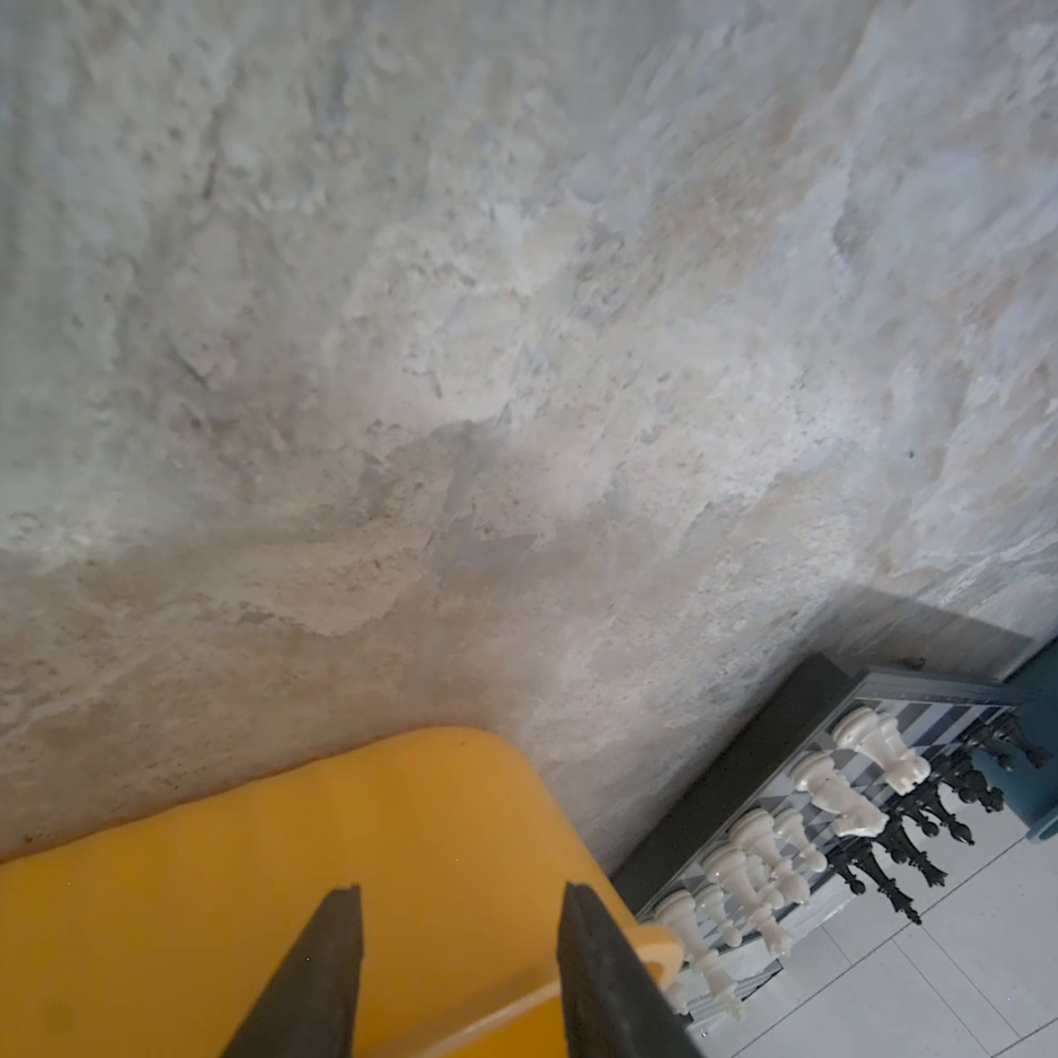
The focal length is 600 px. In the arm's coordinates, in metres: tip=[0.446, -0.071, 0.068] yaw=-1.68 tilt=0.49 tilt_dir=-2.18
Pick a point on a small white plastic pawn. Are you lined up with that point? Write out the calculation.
Small white plastic pawn: at (752, 832)
Where the gripper would land: (347, 662)
Offset right in the image ≈ 0.149 m
Offset up in the image ≈ -0.135 m
Image right, in the arm's axes = (cos(yaw), sin(yaw)) = (cos(-1.68), sin(-1.68)) = (-0.109, -0.994)
Image up, in the arm's axes = (-sin(yaw), cos(yaw)) = (0.994, -0.109)
Move = offset right × image right + offset up × image up = 0.149 × (-0.109, -0.994) + (-0.135) × (0.994, -0.109) = (-0.150, -0.133) m
Target = tip + move = (0.446, -0.071) + (-0.150, -0.133) = (0.296, -0.204) m
Length of the move = √((-0.150)² + (-0.133)²) = 0.200 m
Lined up (within 0.02 m)? 0.200 ≥ 0.02, so no
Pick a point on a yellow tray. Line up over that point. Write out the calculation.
Yellow tray: at (93, 958)
Where the gripper would land: (347, 662)
Offset right in the image ≈ -0.058 m
Offset up in the image ≈ -0.020 m
Image right, in the arm's axes = (cos(yaw), sin(yaw)) = (cos(-1.68), sin(-1.68)) = (-0.109, -0.994)
Image up, in the arm's axes = (-sin(yaw), cos(yaw)) = (0.994, -0.109)
Move = offset right × image right + offset up × image up = -0.058 × (-0.109, -0.994) + (-0.020) × (0.994, -0.109) = (-0.014, 0.060) m
Target = tip + move = (0.446, -0.071) + (-0.014, 0.060) = (0.432, -0.011) m
Length of the move = √((-0.014)² + 0.060²) = 0.062 m
Lined up already (within 0.02 m)? 0.062 ≥ 0.02, so no
